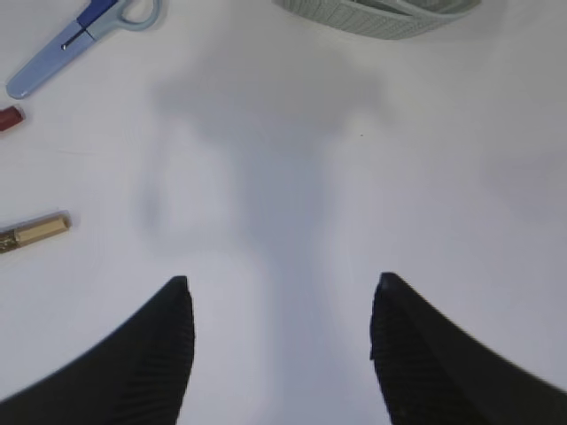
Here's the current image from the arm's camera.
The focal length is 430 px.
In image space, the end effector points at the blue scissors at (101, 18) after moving up.
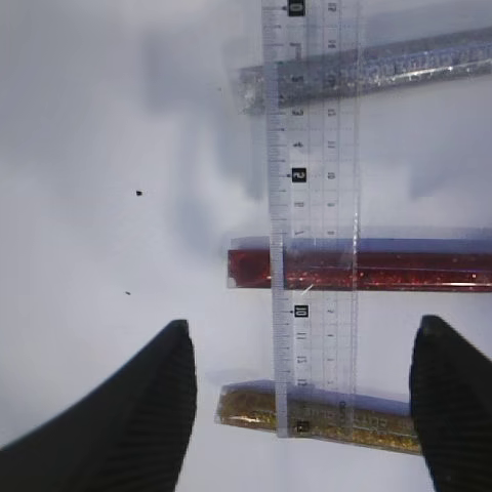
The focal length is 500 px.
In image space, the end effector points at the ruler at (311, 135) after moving up.
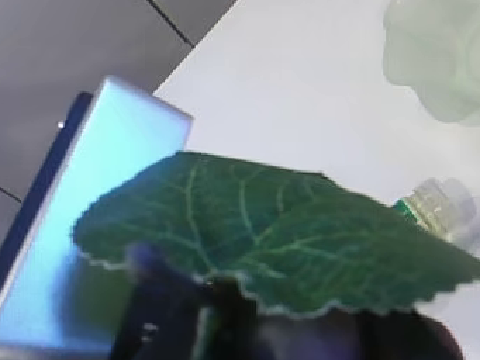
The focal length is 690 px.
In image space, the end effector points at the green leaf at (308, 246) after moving up.
